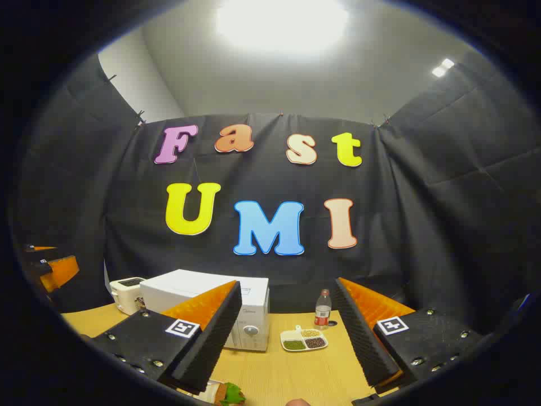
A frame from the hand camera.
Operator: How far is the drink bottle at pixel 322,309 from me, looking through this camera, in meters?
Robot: About 0.543 m.
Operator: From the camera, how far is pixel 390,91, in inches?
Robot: About 55.7 in.
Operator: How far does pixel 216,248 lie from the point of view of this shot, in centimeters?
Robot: About 82.1 cm.
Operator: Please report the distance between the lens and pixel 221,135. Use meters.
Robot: About 1.004 m.
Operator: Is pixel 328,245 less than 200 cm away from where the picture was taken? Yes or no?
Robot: Yes.
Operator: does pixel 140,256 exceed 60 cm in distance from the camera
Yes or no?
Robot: Yes.
